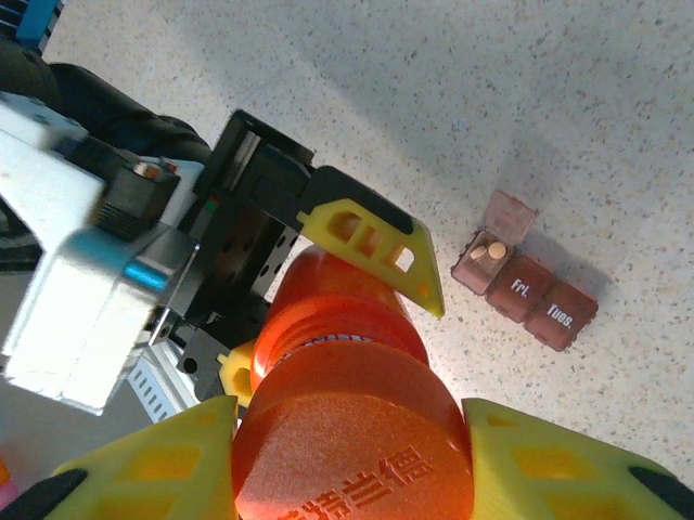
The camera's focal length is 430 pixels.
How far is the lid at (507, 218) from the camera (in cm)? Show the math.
Real span ≈ 2.6 cm
Opposite edges: (488, 206), (527, 230)
Apparent span = √((527 - 488)² + (230 - 206)²) = 46 px
Depth = focal length · real span / apparent span = 430 · 2.6 / 46 = 24.3 cm
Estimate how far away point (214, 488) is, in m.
0.061
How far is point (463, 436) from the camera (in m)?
0.079
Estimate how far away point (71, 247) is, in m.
0.089
